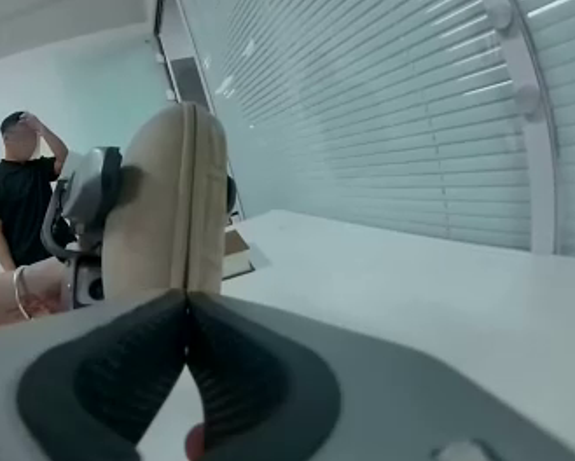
Prompt: The surface at (58, 23) and the surface at (415, 175): which one is nearer to the camera?
Response: The surface at (415, 175).

Prompt: Which is farther away in this picture, the surface at (352, 302) or the case located at (173, 192)?
Response: The surface at (352, 302).

Prompt: What's the camera depth reading for the surface at (168, 280)?
Response: The depth is 11.9 cm.

Prompt: For this image, determine the depth of the surface at (201, 168).
Response: Its depth is about 13.1 cm.

